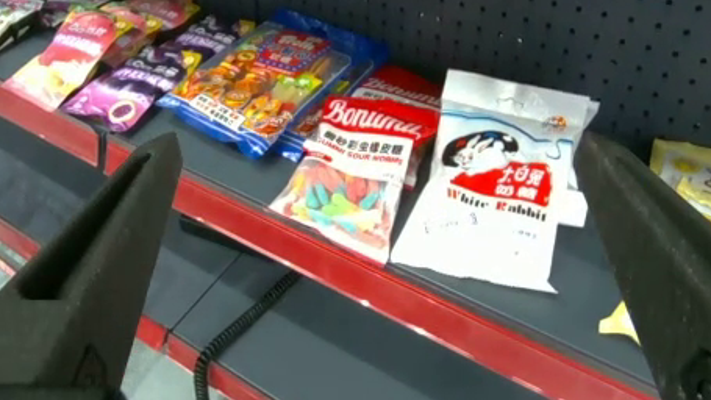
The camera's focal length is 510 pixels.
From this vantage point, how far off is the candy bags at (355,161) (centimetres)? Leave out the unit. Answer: 50.0
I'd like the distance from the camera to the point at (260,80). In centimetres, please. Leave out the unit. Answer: 59.0
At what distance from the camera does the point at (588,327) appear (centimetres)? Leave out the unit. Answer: 42.5
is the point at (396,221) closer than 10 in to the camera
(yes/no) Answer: no
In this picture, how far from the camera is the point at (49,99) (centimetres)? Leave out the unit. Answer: 62.3
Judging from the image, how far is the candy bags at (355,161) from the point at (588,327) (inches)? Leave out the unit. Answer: 9.7
